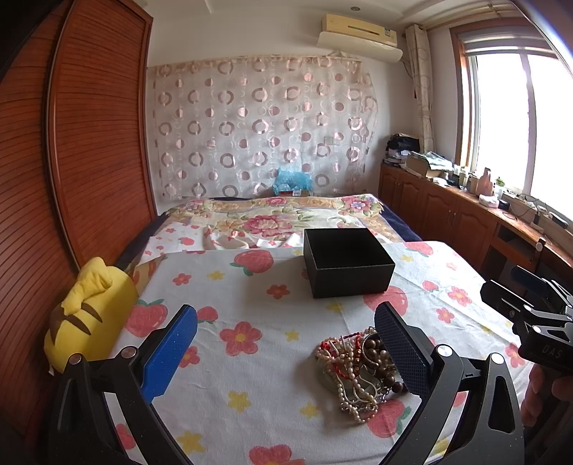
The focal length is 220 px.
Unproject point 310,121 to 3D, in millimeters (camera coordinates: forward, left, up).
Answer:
(1895, -237, 1183)

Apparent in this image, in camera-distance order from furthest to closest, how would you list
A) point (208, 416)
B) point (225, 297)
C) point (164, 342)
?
point (225, 297), point (208, 416), point (164, 342)

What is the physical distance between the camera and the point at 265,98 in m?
1.738

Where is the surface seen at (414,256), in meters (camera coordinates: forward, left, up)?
(0.425, -0.283, -0.029)

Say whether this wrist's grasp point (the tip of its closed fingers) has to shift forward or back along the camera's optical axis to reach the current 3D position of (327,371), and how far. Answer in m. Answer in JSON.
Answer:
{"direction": "forward", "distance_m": 0.083}

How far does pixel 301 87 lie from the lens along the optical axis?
5.613ft

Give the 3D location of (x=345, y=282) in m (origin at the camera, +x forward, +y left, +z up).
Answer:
(0.315, -0.088, -0.058)

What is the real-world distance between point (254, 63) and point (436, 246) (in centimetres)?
213.2

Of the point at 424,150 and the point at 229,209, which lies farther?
the point at 424,150

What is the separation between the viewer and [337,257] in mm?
425

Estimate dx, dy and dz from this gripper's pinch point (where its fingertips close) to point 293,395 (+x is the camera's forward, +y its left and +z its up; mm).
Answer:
(64, -8, -127)

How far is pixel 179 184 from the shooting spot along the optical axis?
2.019 m

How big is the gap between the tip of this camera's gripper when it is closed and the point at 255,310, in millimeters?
193

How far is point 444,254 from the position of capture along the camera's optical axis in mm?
429

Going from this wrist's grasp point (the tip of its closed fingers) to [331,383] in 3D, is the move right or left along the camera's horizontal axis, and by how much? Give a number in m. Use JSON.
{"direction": "right", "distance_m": 0.051}

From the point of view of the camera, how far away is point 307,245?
14.80 inches

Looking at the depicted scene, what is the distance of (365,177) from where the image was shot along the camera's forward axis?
2.200m

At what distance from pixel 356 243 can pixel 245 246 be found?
590mm

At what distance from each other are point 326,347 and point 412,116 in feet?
8.612

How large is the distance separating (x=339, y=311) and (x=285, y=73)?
215.6 cm

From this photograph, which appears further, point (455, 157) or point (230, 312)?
point (455, 157)

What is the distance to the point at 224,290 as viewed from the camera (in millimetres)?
344

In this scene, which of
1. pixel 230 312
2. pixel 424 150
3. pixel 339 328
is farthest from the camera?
pixel 424 150

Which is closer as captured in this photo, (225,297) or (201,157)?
(225,297)

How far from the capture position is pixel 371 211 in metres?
1.374

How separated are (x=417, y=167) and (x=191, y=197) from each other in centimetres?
219.1

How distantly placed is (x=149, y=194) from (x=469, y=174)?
238.4cm
